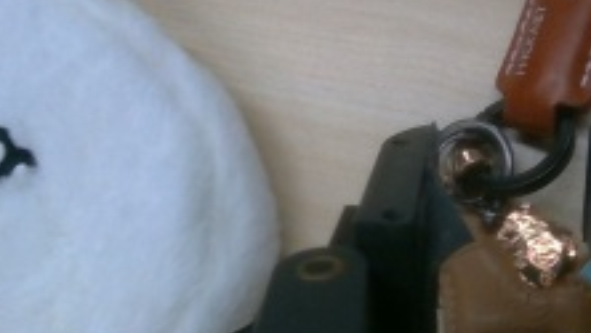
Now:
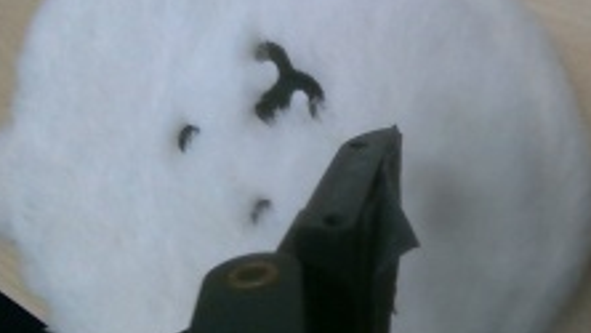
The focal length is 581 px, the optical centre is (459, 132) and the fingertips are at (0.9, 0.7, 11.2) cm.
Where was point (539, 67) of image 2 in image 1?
[213, 121]
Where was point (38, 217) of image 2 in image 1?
out of view
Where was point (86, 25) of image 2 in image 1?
out of view
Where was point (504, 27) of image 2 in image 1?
[185, 92]
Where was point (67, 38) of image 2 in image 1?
out of view
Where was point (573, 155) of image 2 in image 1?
[241, 189]
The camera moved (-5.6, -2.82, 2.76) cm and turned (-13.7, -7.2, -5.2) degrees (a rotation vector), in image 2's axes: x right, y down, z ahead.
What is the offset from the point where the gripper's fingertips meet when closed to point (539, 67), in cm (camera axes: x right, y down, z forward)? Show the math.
In image 1: (213, 121)
Lens distortion: small
Without the rotation = (213, 121) rotated by (13.7, 7.2, 5.2) degrees = (296, -37)
Shift in x = 296 - 539 = -243 px
Pixels from centre = 296 - 459 = -163 px
Depth = (focal length * move right - pixels from centre * move ahead) / shift = (581 * (-5.6) - (-163) * 2.76) / (-243) = (-3253.6 - (-449.88)) / (-243) = -2803.72 / (-243) = 11.5 cm
Right of the camera = (x - centre x) * depth / focal length = (539 - 459) * 11.5 / 581 = 1.6 cm
Down from the camera = (y - centre y) * depth / focal length = (67 - 132) * 11.5 / 581 = -1.3 cm
From the fingertips = (right, down, depth) - fingertips = (1.6, -1.3, 11.5) - (0.9, 0.7, 11.2) = (0.7, -2.0, 0.3) cm
If I closed now, would that point be between the fingertips? maybe
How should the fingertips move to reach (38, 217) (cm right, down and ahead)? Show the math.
In image 1: out of view, so can't triangulate
Depth by eye ~ 16.3 cm
Right of the camera = (x - centre x) * depth / focal length = (38 - 459) * 16.3 / 581 = -11.8 cm
Down from the camera = (y - centre y) * depth / focal length = (217 - 132) * 16.3 / 581 = 2.4 cm
From the fingertips = (right, down, depth) - fingertips = (-11.8, 2.4, 16.3) - (0.9, 0.7, 11.2) = (-12.7, 1.7, 5.1) cm
If I closed now, would that point be between the fingertips? no
